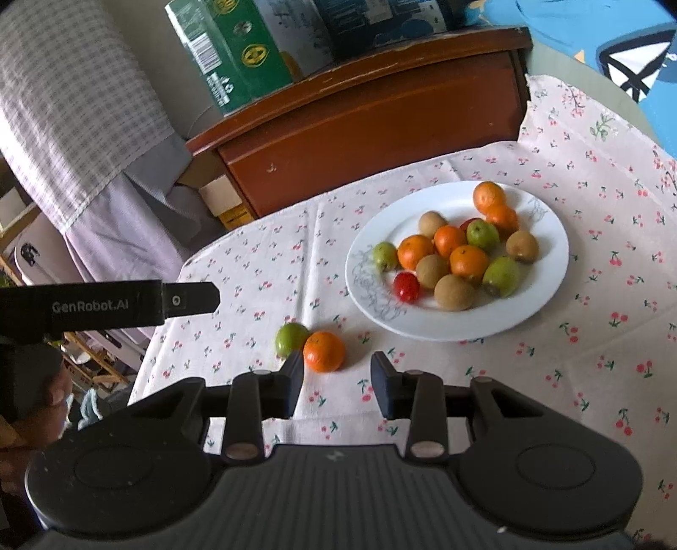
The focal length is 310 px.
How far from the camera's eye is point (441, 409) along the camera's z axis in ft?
0.236

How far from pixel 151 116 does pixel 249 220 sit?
34.4cm

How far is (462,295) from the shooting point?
0.213m

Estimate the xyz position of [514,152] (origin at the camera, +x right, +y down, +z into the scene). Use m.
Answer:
(0.238, -0.174, 0.342)

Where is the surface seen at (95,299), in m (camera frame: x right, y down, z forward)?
(-0.100, 0.007, 0.104)

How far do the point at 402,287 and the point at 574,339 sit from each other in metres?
0.140

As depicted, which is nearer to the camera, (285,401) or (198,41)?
(285,401)

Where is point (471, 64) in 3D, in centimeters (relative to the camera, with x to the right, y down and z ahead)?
(17.4, -27.9, 30.0)

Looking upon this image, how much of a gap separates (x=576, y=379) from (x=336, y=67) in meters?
0.389

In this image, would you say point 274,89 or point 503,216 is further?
point 274,89

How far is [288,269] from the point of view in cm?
36.2

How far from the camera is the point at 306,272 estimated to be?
1.126 feet

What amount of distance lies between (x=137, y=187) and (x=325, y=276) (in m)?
0.470

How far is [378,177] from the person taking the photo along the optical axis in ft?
1.376

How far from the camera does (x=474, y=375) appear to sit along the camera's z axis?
187 millimetres

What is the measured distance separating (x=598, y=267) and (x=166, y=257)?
702 mm

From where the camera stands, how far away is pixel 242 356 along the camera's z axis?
11.50 inches

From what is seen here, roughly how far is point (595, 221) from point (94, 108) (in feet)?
2.658

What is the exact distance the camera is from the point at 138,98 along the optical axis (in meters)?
0.504

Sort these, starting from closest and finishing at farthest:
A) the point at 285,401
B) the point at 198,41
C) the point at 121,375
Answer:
the point at 285,401 → the point at 198,41 → the point at 121,375

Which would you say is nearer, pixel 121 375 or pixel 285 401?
pixel 285 401

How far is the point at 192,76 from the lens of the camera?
2.140 ft

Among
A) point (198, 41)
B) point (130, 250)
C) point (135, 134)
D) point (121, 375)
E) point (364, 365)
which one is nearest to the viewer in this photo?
point (364, 365)
